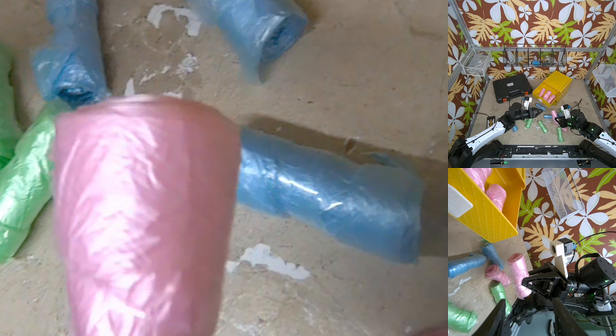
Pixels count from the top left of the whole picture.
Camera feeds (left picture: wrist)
- distance from camera to the pink plastic trash-bag roll at [143, 236] in millimeters?
- ~79mm
- camera to pixel [132, 132] distance pls
Report lengths in millimeters.
- ~80mm
- Could you estimate how far pixel [179, 240] is from the camera in millimeters?
- ~80mm
- what is distance of pixel [105, 226] to the camera
Report lengths in millimeters.
- ~80mm
- What distance is pixel [116, 70] from the camera at in millimeters?
- ~324mm
- what is distance of pixel [95, 240] to the camera
Report lengths in millimeters.
- ~80mm
- Pixel [196, 317] or pixel [13, 175], farther from camera?
- pixel [13, 175]
